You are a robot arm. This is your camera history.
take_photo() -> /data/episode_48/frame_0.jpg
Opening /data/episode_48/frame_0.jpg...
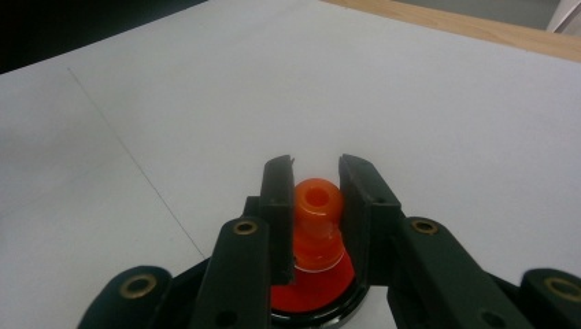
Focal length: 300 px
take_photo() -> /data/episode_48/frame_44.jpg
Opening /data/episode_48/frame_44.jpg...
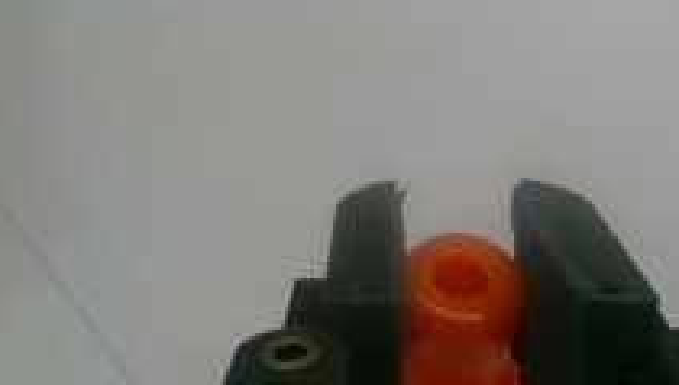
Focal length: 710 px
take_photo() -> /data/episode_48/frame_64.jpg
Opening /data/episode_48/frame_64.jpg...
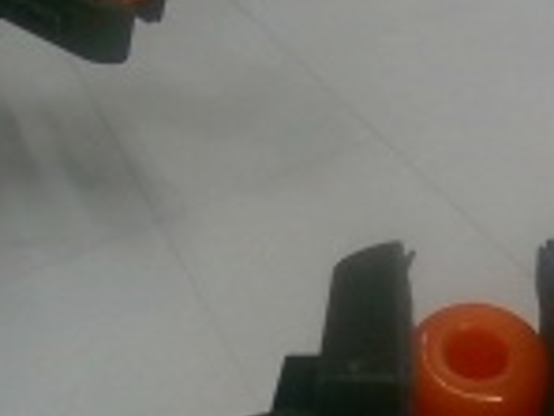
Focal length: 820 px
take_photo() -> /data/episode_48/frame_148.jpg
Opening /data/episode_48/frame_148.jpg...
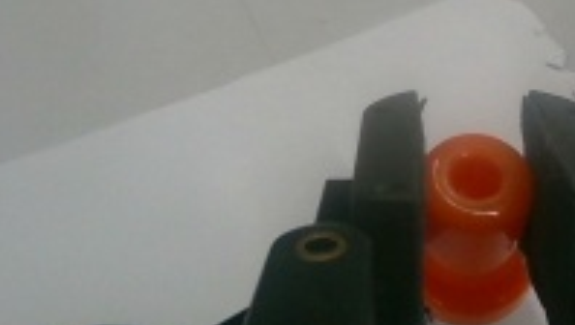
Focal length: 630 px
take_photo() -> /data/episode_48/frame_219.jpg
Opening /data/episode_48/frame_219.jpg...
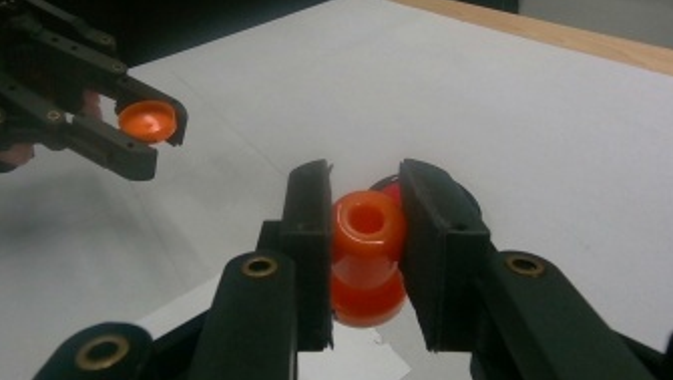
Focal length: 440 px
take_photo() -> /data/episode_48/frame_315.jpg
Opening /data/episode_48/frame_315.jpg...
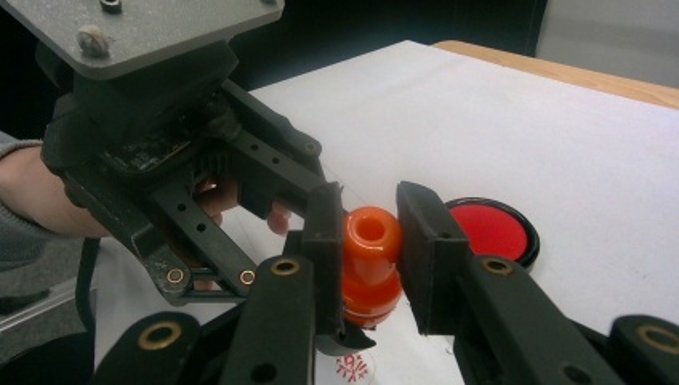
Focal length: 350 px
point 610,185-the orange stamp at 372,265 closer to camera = orange stamp at 372,265
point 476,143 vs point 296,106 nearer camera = point 476,143
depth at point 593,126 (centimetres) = 32.2
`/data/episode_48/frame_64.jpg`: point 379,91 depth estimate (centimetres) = 35.5
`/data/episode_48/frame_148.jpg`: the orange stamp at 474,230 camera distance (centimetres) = 8.3
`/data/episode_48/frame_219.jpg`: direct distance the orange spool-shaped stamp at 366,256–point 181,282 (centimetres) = 18.4
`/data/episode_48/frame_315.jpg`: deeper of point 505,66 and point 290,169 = point 505,66
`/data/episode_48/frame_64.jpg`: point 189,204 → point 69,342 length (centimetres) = 7.4
